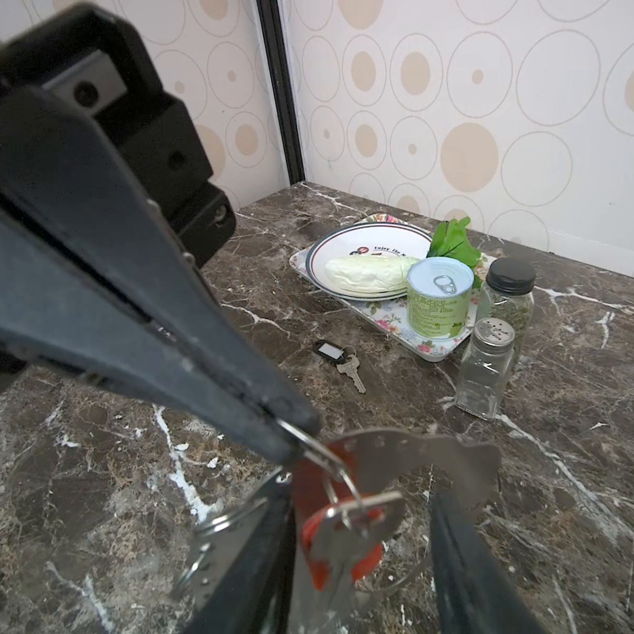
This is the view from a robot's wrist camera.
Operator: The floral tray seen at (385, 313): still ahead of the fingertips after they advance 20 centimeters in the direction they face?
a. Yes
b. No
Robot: a
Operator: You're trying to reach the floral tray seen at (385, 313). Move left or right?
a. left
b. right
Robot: b
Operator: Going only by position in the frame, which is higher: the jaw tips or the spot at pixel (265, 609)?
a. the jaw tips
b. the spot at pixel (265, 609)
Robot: a
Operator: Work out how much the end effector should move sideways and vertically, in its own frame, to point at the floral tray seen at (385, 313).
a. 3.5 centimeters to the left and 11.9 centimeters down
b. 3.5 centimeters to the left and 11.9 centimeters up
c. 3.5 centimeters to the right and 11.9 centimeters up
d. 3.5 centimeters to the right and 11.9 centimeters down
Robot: d
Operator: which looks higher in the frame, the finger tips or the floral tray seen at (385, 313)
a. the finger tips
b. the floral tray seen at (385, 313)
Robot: b
